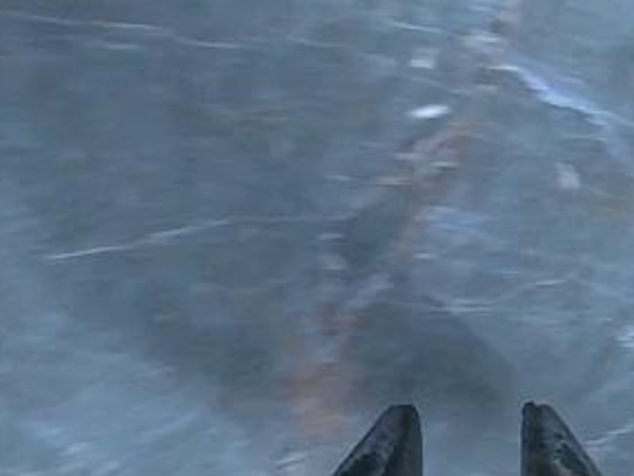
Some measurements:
point (265, 334) depth (from camera) (inches): 5.9
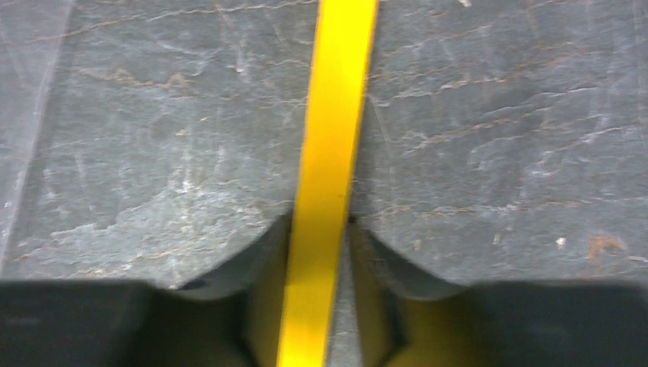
point (205, 264) depth (from camera) (inches): 6.2
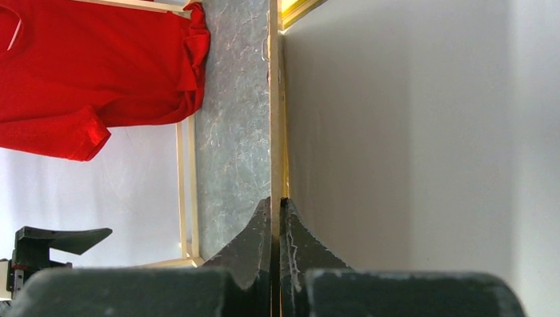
point (413, 103) depth (from camera) (inches): 9.8
